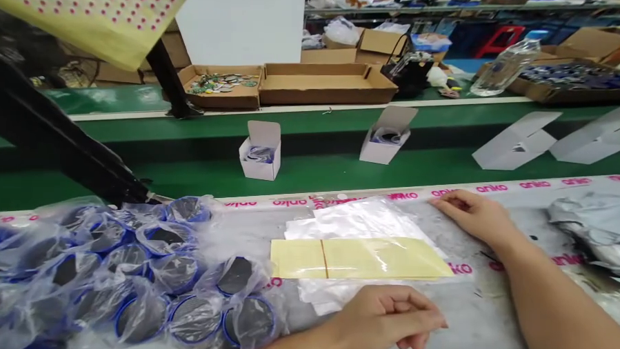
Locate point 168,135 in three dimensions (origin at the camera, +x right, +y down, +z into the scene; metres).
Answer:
(-0.449, -0.166, 0.626)

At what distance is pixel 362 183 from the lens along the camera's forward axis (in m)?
0.66

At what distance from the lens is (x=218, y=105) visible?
0.63 m

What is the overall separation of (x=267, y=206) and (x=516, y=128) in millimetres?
548

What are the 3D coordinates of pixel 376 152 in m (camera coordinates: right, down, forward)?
(0.141, -0.062, 0.500)

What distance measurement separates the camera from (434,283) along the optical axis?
1.116 feet

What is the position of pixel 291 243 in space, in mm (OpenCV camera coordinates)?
(-32, 147, 342)

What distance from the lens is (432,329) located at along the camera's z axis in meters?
0.22

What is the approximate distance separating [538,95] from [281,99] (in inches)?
32.10

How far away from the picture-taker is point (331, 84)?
708mm

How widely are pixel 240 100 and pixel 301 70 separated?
0.38 metres

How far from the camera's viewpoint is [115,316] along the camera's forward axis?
208 mm

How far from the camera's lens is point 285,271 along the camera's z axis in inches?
12.26

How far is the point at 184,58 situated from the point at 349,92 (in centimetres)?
147.0

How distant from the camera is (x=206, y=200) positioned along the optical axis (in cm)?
33.2

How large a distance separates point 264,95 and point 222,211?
1.677ft

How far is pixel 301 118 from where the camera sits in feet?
2.17
